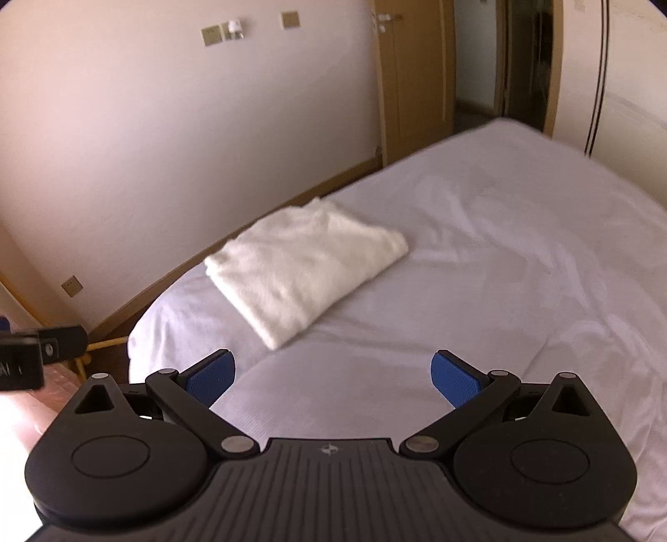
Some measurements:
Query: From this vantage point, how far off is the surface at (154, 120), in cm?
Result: 100.2 cm
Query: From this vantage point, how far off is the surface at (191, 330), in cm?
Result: 49.4 cm
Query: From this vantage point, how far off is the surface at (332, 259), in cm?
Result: 52.8 cm
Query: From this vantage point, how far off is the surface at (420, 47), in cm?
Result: 156.2 cm
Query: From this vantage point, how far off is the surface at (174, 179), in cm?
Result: 120.8 cm
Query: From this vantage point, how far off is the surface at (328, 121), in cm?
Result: 160.4 cm
